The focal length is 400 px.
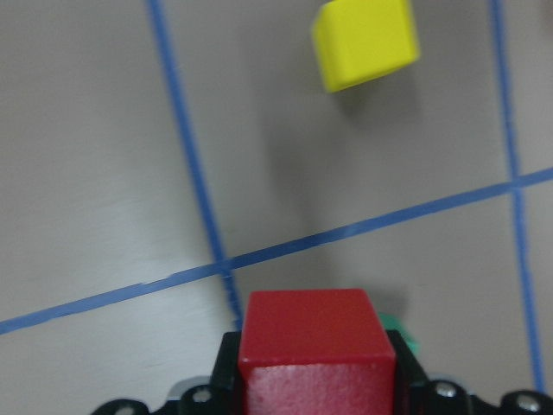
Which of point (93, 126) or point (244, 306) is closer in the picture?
point (93, 126)

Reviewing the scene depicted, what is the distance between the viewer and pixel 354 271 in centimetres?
32.4

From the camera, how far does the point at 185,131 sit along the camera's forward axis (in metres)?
0.297

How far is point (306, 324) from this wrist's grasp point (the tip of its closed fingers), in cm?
2.8

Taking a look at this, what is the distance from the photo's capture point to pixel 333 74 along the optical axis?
0.886 ft

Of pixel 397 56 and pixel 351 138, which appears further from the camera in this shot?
pixel 351 138

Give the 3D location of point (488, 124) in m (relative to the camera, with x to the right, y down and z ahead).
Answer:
(0.164, -0.066, 0.313)

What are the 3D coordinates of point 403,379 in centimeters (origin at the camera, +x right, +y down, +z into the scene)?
(3.9, 5.3, 12.3)

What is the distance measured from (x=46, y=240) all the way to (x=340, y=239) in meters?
0.225

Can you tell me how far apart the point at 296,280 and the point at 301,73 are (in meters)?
0.159

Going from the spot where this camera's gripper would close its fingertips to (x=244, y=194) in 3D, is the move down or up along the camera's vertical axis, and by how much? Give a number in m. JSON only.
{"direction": "up", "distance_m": 0.068}

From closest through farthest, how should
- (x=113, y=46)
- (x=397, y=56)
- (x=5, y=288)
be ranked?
1. (x=397, y=56)
2. (x=113, y=46)
3. (x=5, y=288)

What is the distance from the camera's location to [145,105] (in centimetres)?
29.2

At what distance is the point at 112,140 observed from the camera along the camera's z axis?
29.4 cm

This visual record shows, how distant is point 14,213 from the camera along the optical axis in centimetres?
29.8

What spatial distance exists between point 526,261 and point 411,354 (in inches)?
10.15

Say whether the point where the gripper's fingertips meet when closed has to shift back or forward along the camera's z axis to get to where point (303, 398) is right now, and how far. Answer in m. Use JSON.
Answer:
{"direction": "back", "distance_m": 0.039}

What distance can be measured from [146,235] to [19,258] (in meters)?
0.097

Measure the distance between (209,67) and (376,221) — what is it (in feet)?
0.567

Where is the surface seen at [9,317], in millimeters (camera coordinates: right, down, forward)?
(-210, 84, 310)

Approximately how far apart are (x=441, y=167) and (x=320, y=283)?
0.436 feet

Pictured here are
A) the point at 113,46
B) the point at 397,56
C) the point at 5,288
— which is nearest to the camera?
the point at 397,56

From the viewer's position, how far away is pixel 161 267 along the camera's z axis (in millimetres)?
313

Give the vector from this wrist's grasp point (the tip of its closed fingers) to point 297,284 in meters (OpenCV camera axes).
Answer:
(0.003, 0.004, 0.162)

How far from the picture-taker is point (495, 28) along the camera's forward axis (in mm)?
301

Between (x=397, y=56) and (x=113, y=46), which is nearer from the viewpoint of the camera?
(x=397, y=56)

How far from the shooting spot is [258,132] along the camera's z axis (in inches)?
11.85
